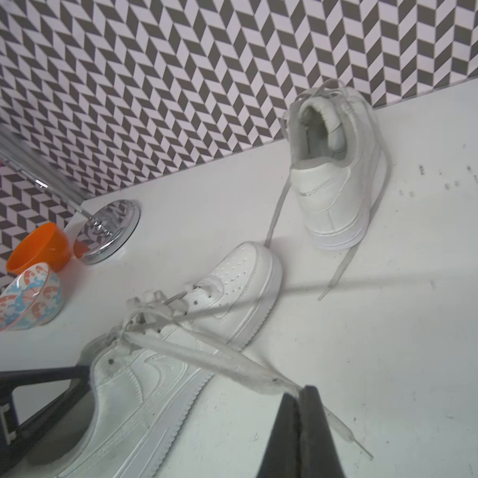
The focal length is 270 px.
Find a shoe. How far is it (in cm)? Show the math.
Pixel: (145, 385)
Edge pixels: (103, 337), (193, 401)
Size in the image = sqrt((193 - 103)^2 + (401 - 337)^2) = 110 px
Physical size: about 10.2 cm
Depth = focal length * physical size / size in the image = 270 * 10.2 / 110 = 25.0 cm
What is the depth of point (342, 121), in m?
0.284
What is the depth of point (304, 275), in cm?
31.9
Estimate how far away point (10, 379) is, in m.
0.206
